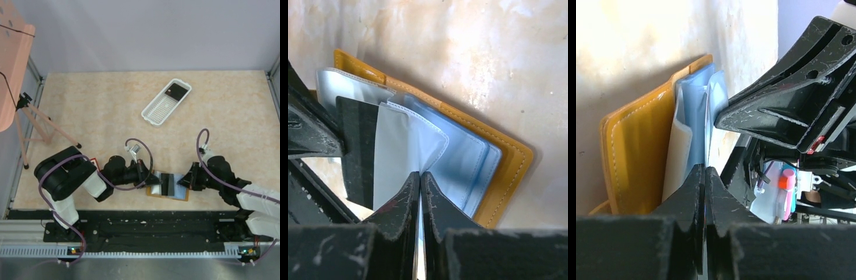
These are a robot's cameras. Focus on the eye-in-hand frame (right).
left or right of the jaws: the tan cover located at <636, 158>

The answer is left.

